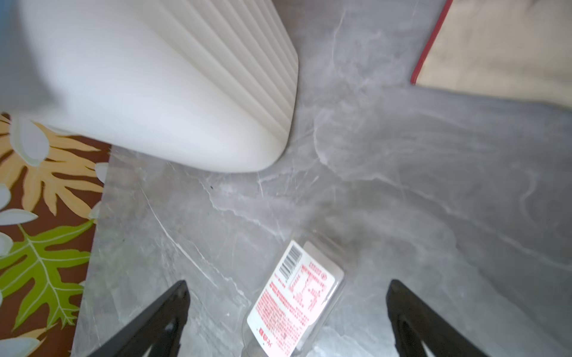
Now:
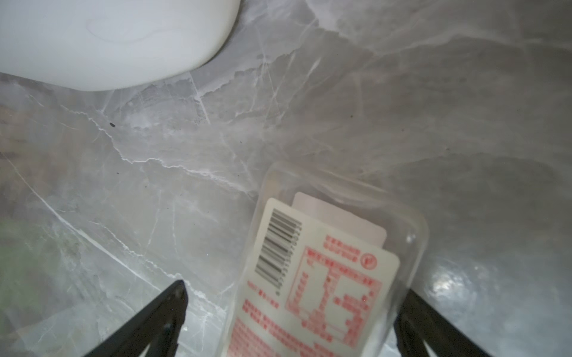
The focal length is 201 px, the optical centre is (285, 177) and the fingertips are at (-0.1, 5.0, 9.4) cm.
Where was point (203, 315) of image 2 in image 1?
[240, 305]
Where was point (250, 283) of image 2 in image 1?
[275, 274]
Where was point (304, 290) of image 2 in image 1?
[297, 282]
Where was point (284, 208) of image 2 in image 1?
[297, 246]
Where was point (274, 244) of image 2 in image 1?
[289, 260]
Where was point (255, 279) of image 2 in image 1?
[278, 273]
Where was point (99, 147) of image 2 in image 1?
[201, 198]
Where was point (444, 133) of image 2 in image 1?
[370, 221]
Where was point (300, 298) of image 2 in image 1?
[294, 285]
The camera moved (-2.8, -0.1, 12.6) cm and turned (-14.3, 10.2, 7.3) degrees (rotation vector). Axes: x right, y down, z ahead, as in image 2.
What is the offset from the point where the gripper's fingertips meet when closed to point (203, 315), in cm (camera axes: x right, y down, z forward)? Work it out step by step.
In image 1: (240, 305)
Lens distortion: small
Corrected for the turn = (240, 305) rotated by (14.3, -10.2, -7.3) degrees = (221, 253)
Shift in y = 253 − 315 = -62 px
Pixels from centre = 253 − 177 = 76 px
Depth = (focal length × move down − pixels from centre × move ahead) ÷ shift = (201 × (-0.1) − 76 × 12.6) ÷ (-62) = (-20.1 − 957.6) ÷ (-62) = -977.7 ÷ (-62) = 15.8 cm
Right of the camera ≈ -6.5 cm
Down from the camera ≈ 10.2 cm
Offset = (right, down, depth) − fingertips = (-6.5, 10.2, 15.8) − (-0.1, 5.0, 9.4) = (-6.4, 5.2, 6.4) cm
Would the fingertips close on that exact spot? no
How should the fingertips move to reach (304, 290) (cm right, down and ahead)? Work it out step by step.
In image 1: (297, 282)
Lens distortion: small, but non-square pixels can throw off triangulation
Depth ≈ 7.6 cm
Right of the camera ≈ 0.7 cm
Down from the camera ≈ 4.0 cm
Offset = (right, down, depth) − fingertips = (0.7, 4.0, 7.6) − (-0.1, 5.0, 9.4) = (0.8, -1.0, -1.8) cm
Would the fingertips close on that exact spot? maybe
